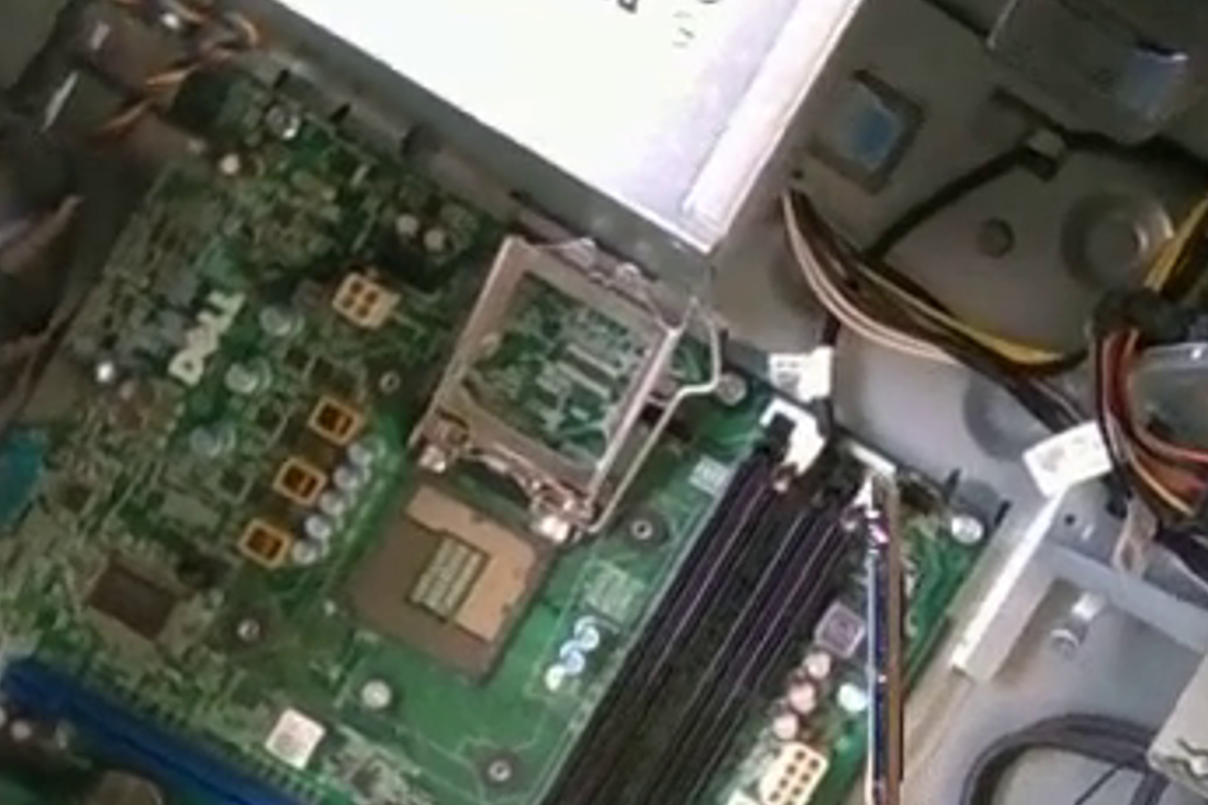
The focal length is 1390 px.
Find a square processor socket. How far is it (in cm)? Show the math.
Position in the image: (446, 586)
Opposite edges: (377, 542), (515, 617)
Apparent size = sqrt((515 - 377)^2 + (617 - 542)^2) = 157 px
True size ≈ 4.1 cm
Distance = focal length * true size / apparent size = 1390 * 4.1 / 157 = 36.3 cm
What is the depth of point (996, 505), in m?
0.377
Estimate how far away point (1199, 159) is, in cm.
35.5
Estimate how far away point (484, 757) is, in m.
0.370
